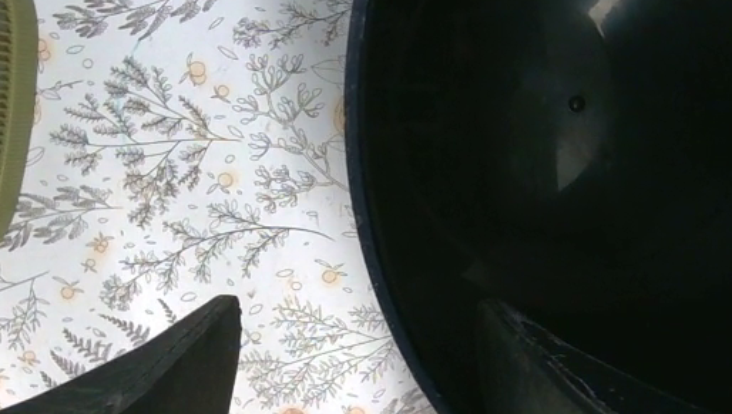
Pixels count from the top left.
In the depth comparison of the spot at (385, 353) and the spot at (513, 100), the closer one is the spot at (513, 100).
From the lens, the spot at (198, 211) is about 15.4 inches away.
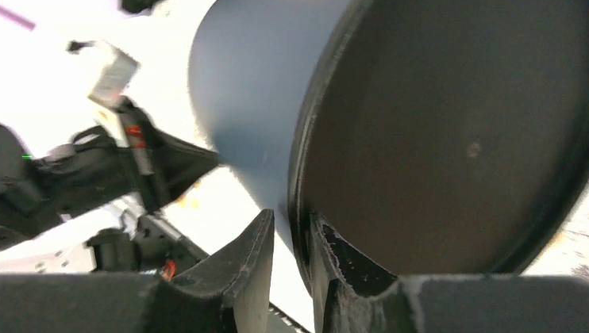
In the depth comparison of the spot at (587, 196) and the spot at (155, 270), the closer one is the spot at (587, 196).
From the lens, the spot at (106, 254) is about 20.8 inches away.
